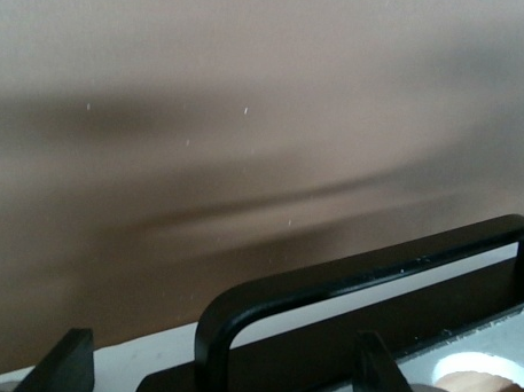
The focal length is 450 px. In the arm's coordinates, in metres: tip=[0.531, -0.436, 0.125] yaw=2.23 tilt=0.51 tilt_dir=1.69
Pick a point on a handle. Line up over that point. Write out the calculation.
Handle: at (342, 288)
Where the gripper would land: (225, 340)
Gap right in the picture ≈ 0.039 m
Gap up in the picture ≈ 0.021 m
Picture right, in the arm's axes = (cos(yaw), sin(yaw)) = (cos(2.23), sin(2.23)) = (-0.612, 0.790)
Picture up, in the arm's axes = (-sin(yaw), cos(yaw)) = (-0.790, -0.612)
Move = gap right × picture right + gap up × picture up = 0.039 × (-0.612, 0.790) + 0.021 × (-0.790, -0.612) = (-0.040, 0.018) m
Target = tip + move = (0.531, -0.436) + (-0.040, 0.018) = (0.491, -0.418) m
Distance to move = √((-0.040)² + 0.018²) = 0.044 m
Already lined up (within 0.02 m)? 0.044 ≥ 0.02, so no
